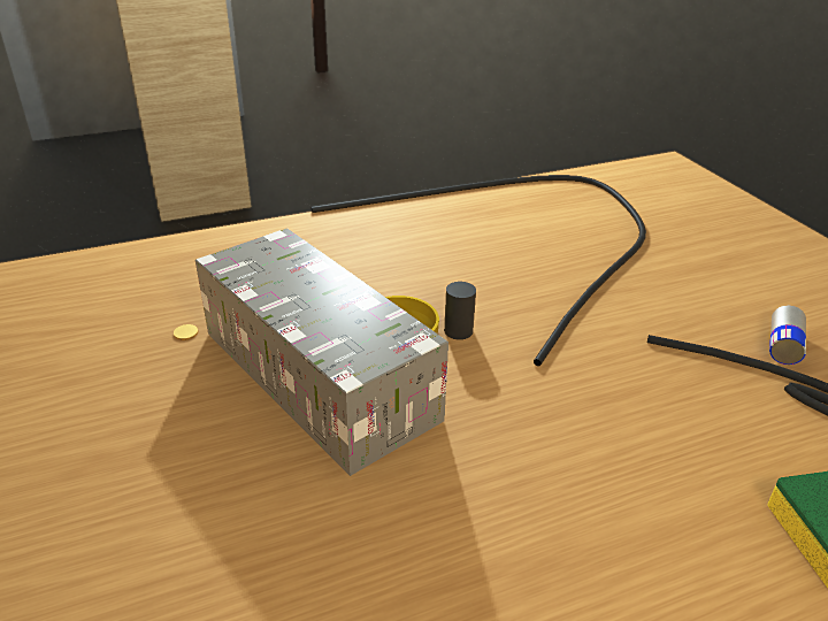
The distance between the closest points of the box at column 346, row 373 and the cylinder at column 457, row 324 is 7.1 centimeters.
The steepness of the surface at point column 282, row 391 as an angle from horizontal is 90°.
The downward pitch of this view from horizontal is 35°.
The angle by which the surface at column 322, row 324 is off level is 0°.
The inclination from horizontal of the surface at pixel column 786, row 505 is 89°.
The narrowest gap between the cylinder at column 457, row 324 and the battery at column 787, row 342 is 23.7 centimeters.
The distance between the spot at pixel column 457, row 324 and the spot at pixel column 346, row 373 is 16.5 centimeters.
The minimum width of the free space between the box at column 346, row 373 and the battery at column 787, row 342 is 27.3 centimeters.
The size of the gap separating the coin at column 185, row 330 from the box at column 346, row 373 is 0.9 centimeters.
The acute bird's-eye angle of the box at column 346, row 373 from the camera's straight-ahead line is 40°.
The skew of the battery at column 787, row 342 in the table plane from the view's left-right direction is 66°.
